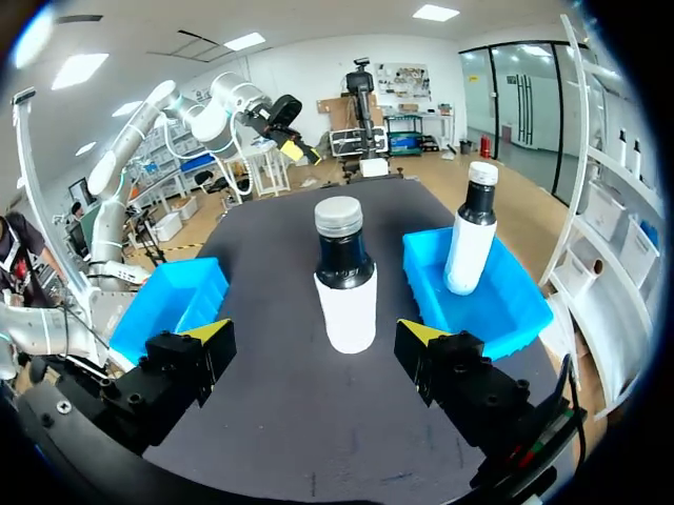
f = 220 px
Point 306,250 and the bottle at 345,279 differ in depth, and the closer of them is the bottle at 345,279.
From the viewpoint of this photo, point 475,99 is 9.6 feet away.
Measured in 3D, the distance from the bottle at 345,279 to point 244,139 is 14.6 feet.
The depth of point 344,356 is 0.9 feet.
